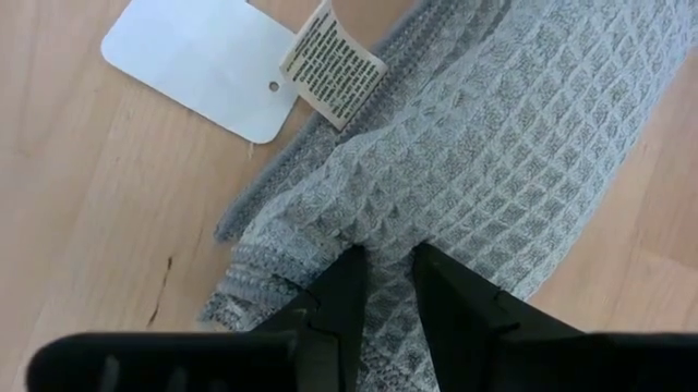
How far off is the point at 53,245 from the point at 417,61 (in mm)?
106

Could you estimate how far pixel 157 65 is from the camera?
0.085 m

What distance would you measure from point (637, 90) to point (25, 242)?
0.181m

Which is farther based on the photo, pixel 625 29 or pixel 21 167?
pixel 625 29

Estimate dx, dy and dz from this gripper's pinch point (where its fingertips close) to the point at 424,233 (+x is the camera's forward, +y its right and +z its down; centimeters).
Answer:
(-0.9, 1.1, -0.9)

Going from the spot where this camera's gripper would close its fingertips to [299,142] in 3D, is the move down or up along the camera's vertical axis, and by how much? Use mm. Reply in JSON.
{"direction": "up", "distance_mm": 35}

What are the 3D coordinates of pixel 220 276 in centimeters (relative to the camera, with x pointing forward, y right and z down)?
(9.3, -3.5, 2.0)

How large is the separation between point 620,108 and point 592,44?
0.023 metres

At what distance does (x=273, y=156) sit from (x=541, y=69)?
8.3 cm

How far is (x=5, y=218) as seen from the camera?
0.080 metres

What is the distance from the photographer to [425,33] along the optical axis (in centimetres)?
10.5

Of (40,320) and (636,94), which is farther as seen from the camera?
(636,94)

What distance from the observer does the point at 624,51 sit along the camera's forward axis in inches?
4.47

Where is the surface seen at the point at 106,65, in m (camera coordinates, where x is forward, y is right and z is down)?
(0.082, -0.058, -0.032)

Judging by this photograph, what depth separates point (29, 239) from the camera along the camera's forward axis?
82 mm

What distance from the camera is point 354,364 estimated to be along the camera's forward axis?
3.26 inches

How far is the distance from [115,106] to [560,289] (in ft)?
0.489

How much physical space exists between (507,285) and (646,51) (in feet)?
0.298

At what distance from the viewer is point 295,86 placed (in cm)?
9.5

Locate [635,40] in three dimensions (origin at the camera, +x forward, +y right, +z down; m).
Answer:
(0.115, 0.093, -0.052)

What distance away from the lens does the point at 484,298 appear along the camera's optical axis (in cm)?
6.9

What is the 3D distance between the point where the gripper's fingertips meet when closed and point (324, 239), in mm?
26

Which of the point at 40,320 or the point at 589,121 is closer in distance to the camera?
the point at 40,320

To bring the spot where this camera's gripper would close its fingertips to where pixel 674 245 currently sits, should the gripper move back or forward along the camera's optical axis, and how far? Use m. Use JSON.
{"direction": "forward", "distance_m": 0.026}

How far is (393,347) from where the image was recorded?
0.329ft
